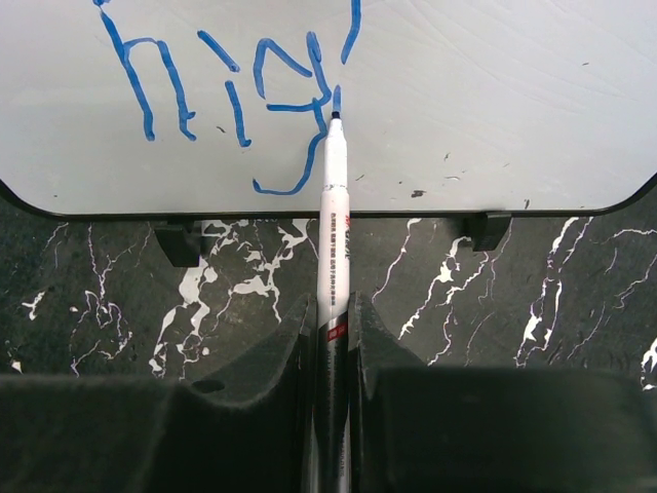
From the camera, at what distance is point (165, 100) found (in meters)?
0.157

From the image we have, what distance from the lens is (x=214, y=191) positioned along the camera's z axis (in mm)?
202

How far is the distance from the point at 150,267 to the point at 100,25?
138 millimetres

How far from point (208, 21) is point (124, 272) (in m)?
0.156

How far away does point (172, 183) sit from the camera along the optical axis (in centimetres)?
19.6

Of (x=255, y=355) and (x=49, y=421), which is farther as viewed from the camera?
(x=255, y=355)

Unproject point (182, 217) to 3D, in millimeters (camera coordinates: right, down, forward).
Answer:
(-70, -14, 220)

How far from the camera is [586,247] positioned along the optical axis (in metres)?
0.260

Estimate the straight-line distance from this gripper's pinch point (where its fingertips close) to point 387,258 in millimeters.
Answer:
109

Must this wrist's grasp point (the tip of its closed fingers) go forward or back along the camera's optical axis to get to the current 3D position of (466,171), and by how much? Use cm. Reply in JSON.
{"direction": "forward", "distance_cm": 4.4}

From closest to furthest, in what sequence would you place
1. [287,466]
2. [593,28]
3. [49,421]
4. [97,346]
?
[49,421]
[287,466]
[593,28]
[97,346]

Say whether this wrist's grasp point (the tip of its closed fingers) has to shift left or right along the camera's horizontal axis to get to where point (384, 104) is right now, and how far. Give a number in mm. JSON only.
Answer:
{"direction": "right", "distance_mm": 18}

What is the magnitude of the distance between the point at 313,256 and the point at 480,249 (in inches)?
3.61

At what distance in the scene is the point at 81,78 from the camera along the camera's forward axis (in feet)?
0.484

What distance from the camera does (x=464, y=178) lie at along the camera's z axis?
198 mm

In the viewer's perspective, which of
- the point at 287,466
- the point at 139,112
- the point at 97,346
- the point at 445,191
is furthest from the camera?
the point at 97,346

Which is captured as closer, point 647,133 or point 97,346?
point 647,133

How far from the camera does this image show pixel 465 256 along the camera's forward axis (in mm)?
255

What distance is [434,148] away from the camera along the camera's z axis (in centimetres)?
18.0

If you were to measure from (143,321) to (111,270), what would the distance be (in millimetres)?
32

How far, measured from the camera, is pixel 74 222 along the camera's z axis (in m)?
0.239

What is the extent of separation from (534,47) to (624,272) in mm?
189

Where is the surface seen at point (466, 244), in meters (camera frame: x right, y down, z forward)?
(0.081, -0.001, 0.254)

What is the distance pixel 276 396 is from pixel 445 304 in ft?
0.666

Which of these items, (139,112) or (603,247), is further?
(603,247)

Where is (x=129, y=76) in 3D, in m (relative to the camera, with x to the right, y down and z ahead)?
(-0.064, -0.055, 0.147)

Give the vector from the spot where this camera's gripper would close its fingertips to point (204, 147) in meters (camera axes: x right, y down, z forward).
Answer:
(-0.050, -0.058, 0.028)
